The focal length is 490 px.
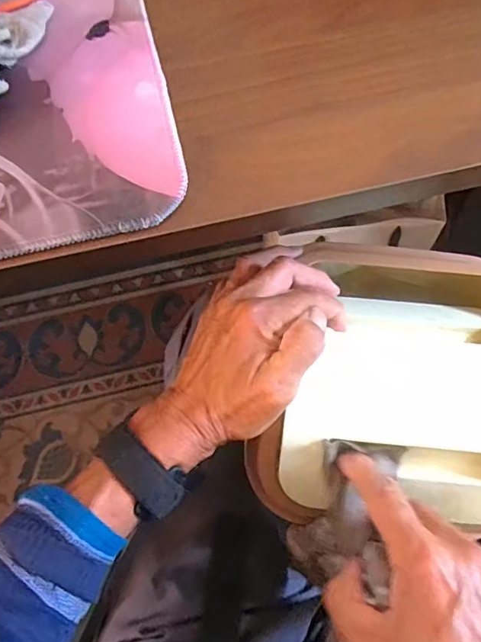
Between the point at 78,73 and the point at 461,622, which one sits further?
the point at 78,73

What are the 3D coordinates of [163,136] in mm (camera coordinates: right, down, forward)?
(-46, -110, 288)

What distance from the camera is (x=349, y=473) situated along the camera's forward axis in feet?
1.055

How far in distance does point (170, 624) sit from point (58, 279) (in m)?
0.853

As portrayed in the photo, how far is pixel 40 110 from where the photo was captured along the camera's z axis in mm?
297

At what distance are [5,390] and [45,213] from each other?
869 mm

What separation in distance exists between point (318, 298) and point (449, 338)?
111mm

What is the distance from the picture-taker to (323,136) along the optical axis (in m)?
0.289

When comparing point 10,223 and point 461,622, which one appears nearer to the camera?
point 461,622

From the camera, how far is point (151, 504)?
11.77 inches

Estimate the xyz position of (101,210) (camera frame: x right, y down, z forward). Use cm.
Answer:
(-7.7, -6.2, 27.4)

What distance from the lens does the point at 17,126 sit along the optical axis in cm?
29.6

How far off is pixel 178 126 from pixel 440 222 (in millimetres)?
549

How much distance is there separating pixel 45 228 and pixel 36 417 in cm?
83.1

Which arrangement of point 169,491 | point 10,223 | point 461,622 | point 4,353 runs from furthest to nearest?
1. point 4,353
2. point 169,491
3. point 10,223
4. point 461,622

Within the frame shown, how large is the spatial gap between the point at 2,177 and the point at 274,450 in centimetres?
23.9

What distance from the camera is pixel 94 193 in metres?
0.278

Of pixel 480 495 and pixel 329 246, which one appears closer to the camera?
pixel 480 495

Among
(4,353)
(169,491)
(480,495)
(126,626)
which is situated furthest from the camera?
(4,353)

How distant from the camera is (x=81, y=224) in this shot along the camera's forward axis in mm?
270

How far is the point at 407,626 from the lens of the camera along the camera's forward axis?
0.816ft

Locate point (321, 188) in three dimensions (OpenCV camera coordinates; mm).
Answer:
(46, -76, 275)

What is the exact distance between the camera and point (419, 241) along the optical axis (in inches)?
29.63
